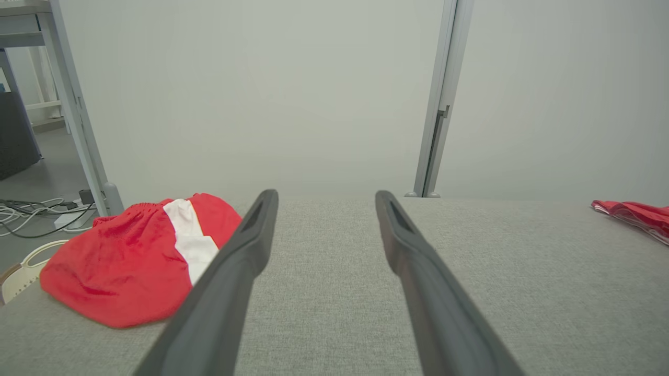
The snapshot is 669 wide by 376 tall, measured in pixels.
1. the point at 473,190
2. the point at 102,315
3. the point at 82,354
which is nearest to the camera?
the point at 82,354

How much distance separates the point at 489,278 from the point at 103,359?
0.373 m

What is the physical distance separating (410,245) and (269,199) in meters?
0.052

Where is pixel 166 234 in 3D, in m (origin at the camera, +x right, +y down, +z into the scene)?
(-0.210, 0.068, 0.316)

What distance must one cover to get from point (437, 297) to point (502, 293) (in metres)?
0.262

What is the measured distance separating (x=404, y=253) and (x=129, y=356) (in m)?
0.258

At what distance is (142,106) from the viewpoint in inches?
27.50

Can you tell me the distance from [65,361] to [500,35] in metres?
0.912

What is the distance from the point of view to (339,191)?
2.590 ft

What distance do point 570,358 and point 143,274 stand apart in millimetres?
405

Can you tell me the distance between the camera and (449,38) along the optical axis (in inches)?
24.46

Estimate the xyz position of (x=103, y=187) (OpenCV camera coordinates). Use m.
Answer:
(-0.753, 0.021, 0.807)

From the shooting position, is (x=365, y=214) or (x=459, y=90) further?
(x=459, y=90)

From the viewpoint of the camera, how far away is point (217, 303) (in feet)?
0.198

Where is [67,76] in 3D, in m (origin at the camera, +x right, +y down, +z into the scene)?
(-0.757, -0.297, 0.683)

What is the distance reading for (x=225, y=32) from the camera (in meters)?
0.622

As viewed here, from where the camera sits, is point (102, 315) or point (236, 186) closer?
point (102, 315)

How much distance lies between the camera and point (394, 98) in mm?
678

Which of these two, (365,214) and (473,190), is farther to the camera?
(473,190)

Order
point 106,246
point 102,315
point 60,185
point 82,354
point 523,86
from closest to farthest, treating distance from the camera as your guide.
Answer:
point 82,354 → point 102,315 → point 106,246 → point 523,86 → point 60,185

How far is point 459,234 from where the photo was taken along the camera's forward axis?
35.7 centimetres

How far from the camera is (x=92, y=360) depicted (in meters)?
0.196

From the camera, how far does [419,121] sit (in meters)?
0.701
